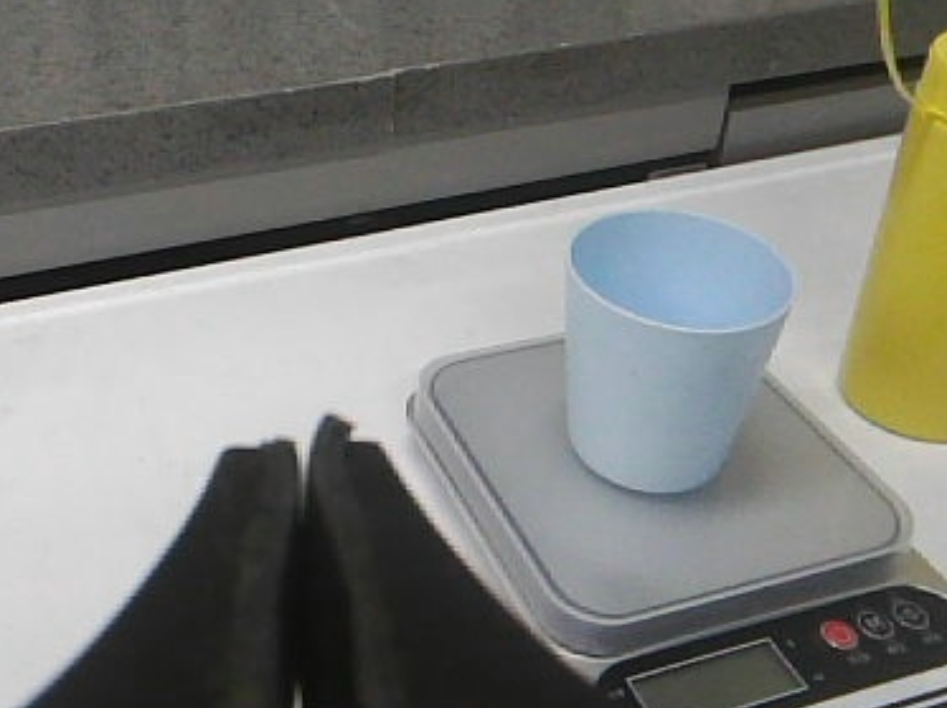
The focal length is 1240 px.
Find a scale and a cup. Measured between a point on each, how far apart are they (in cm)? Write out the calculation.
Scale: pixel (757, 612), depth ≈ 42.4 cm
Cup: pixel (679, 295), depth ≈ 46.3 cm
Difference in the image plane ≈ 10.6 cm
Depth difference = 46.3 - 42.4 = 3.9 cm
Straight-line distance = sqrt(difference in the image plane^2 + depth difference^2) = sqrt(10.6^2 + 3.9^2) = 11.3 cm
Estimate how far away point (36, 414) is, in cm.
54.7
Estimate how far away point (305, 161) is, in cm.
64.3
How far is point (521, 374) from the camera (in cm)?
51.2
